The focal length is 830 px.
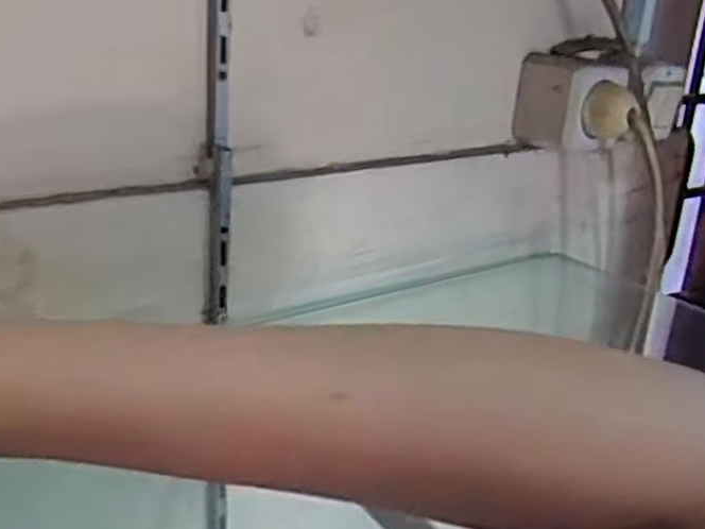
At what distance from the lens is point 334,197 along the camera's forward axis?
48.1 centimetres

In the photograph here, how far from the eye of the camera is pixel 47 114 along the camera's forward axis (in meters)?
0.393

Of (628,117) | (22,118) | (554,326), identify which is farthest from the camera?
(554,326)

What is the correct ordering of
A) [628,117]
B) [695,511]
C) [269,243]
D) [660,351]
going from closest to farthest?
[695,511], [269,243], [628,117], [660,351]

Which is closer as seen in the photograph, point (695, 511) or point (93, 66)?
point (695, 511)

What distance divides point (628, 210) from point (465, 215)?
18.0 centimetres

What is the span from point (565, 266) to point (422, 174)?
181 millimetres

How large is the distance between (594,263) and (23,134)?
0.447 m

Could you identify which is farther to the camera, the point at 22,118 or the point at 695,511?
the point at 22,118

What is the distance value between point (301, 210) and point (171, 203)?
0.084m

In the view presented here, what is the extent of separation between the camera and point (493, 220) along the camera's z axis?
0.573 m

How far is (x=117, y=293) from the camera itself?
1.301 feet

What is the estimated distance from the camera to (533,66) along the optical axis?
1.800 feet

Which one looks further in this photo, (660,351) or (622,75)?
(660,351)

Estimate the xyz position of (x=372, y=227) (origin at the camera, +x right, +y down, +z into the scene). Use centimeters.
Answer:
(1.2, -2.2, 49.6)

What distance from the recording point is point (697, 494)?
0.758 feet

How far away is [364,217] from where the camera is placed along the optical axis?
49.3 cm

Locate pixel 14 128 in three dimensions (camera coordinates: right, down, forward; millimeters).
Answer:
(-158, -64, 389)

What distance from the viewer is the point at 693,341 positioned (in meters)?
0.892

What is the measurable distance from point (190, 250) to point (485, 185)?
0.225 meters

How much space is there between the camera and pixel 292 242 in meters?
0.469

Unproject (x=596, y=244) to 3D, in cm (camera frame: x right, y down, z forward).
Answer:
(19.6, -1.6, 65.9)

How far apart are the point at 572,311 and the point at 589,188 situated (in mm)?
105
